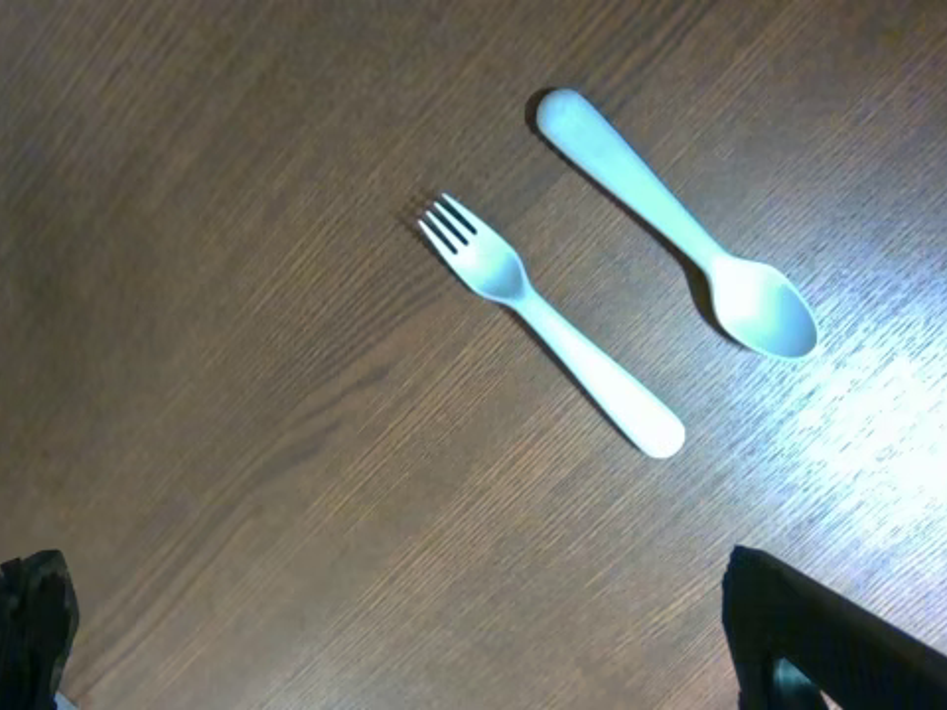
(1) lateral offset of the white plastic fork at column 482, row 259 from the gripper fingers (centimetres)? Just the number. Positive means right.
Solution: 4.4
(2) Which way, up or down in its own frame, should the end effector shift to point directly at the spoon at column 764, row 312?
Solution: down
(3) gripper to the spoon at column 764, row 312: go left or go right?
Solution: right
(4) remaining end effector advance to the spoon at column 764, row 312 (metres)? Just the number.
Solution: 0.195
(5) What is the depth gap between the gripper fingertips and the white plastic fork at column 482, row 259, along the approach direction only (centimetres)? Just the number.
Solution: 21.2
